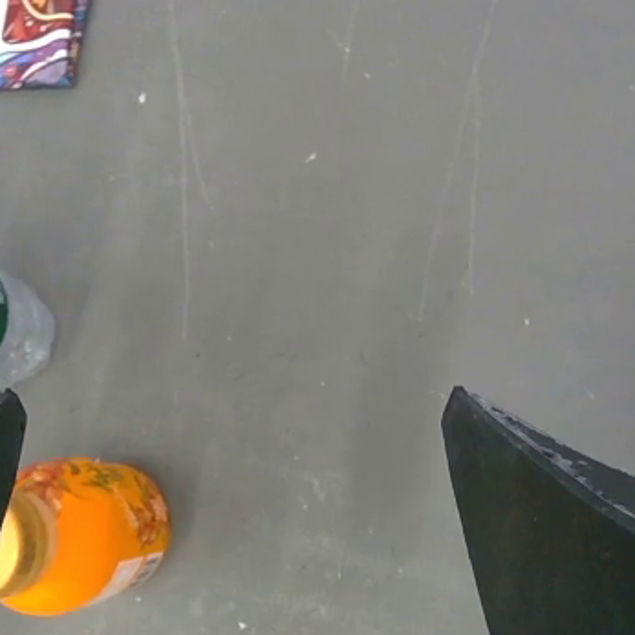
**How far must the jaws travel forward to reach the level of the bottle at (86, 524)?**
4 centimeters.

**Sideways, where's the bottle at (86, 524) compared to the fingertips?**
Left by 6 centimeters.

